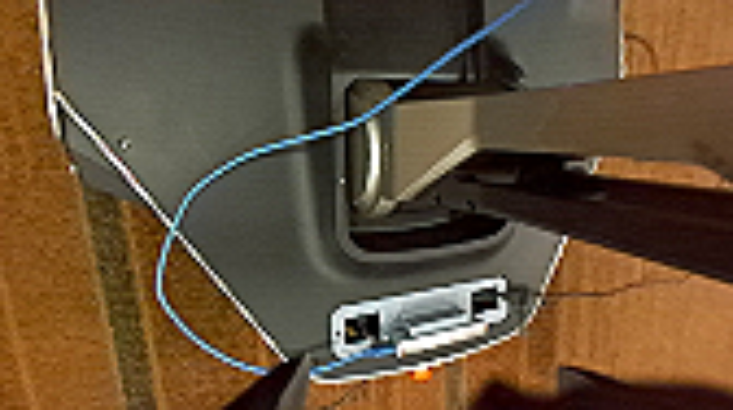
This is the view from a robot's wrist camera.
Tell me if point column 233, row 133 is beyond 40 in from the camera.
no
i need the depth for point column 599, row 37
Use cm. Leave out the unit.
52.0
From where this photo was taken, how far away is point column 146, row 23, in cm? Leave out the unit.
33.3
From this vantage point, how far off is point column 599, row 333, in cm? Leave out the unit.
115.2
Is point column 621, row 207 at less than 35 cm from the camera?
yes
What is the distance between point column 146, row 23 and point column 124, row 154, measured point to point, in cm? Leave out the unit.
11.2
